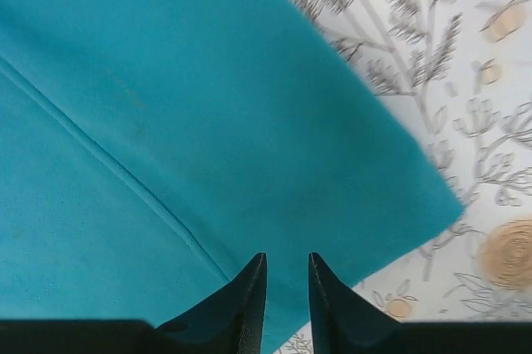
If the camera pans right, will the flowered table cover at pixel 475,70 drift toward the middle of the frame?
Yes

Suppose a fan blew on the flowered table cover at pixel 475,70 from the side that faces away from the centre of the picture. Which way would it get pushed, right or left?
Left

